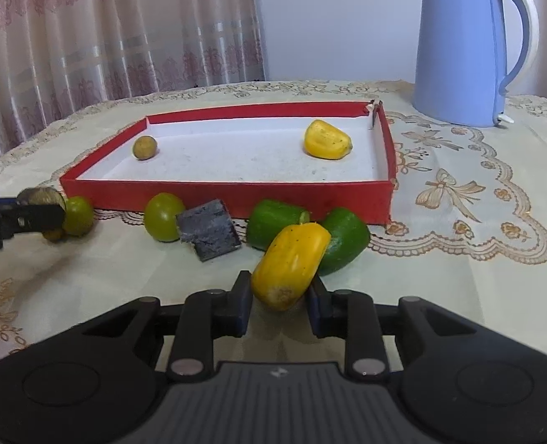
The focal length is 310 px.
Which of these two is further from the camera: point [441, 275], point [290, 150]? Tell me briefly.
Point [290, 150] is the more distant one.

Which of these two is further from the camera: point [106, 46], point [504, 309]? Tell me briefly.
Point [106, 46] is the more distant one.

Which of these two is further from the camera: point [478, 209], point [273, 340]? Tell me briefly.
Point [478, 209] is the more distant one.

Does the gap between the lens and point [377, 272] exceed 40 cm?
no

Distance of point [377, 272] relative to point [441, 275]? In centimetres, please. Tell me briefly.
I'd say 4.1 cm.

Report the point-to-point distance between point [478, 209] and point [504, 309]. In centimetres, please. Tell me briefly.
My estimate is 10.2 cm.

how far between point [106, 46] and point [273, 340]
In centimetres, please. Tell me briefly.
Around 112.8 cm.

